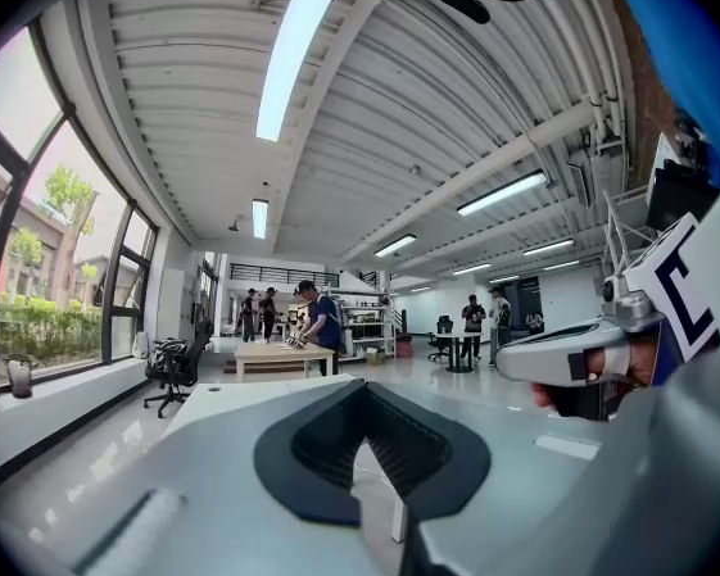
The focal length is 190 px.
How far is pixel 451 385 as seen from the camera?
109.62 inches

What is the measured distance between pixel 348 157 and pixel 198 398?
7.746 ft

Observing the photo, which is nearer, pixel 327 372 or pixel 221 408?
pixel 221 408

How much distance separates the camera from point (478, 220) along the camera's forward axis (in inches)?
124.28

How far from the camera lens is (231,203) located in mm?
2557

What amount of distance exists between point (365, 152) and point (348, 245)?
2746 millimetres

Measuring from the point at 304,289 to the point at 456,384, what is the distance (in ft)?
9.15

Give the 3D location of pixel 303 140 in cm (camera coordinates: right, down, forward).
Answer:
(-51.8, -136.1, 149.3)

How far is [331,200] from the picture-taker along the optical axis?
2738 mm

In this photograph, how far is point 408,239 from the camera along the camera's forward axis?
3.27 m

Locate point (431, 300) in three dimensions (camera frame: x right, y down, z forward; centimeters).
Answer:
(225.1, 40.4, 586.4)

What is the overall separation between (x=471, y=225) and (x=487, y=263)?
2.07 meters

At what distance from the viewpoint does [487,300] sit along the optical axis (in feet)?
18.05

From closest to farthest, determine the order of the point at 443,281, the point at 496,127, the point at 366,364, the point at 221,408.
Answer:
the point at 221,408 → the point at 496,127 → the point at 366,364 → the point at 443,281

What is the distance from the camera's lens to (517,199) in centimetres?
239.4

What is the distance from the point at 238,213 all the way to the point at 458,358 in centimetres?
487.9

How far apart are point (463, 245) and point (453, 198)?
1.78m

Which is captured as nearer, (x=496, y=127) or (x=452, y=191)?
(x=496, y=127)

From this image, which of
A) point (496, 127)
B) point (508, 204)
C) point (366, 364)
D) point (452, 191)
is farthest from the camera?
point (366, 364)

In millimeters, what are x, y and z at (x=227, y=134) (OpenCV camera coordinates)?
(-1305, -1525, 1382)

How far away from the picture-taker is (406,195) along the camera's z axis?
8.532 feet

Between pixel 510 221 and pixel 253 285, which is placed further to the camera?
pixel 253 285

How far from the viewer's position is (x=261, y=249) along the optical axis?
4236 mm
